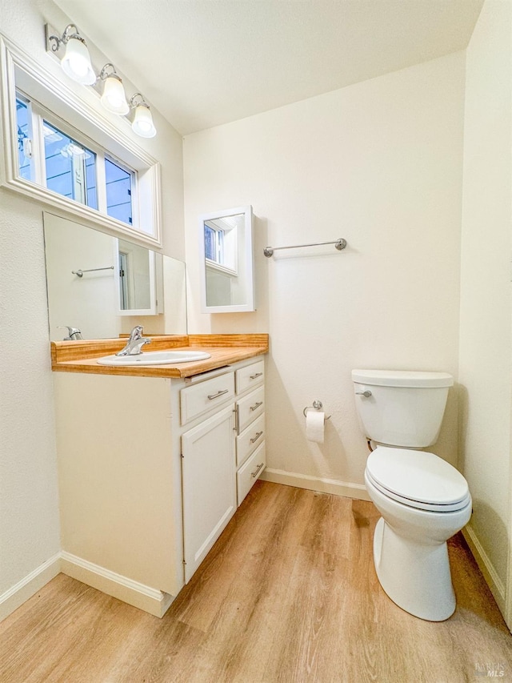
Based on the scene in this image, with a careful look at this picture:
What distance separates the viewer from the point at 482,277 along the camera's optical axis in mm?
1145

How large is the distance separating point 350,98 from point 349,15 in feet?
1.19

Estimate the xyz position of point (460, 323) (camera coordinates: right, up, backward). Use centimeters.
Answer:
(103, 9, -136)

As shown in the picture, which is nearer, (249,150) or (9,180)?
(9,180)

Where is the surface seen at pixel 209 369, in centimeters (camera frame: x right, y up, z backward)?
(-18, -11, -104)

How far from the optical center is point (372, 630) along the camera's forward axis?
0.89 m

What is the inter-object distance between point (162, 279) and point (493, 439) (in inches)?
72.5

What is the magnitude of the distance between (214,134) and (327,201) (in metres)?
0.92

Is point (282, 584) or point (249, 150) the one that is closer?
point (282, 584)

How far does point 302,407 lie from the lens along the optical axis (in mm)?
1670

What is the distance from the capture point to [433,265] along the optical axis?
139 cm

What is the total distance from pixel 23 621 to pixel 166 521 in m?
0.62

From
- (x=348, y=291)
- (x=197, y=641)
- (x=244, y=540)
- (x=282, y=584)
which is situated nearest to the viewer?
(x=197, y=641)

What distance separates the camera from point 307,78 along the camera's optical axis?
1.45 m

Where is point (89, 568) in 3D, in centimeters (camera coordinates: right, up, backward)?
(-66, -90, -107)

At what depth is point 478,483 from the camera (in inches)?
45.7

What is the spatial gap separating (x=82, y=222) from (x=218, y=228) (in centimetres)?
79

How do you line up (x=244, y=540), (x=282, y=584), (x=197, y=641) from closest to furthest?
(x=197, y=641)
(x=282, y=584)
(x=244, y=540)

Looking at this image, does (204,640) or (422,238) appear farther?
(422,238)

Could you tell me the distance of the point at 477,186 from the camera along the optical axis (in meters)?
1.19

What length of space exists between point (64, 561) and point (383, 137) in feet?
8.23

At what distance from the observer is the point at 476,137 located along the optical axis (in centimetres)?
120

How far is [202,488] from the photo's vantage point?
3.38 ft
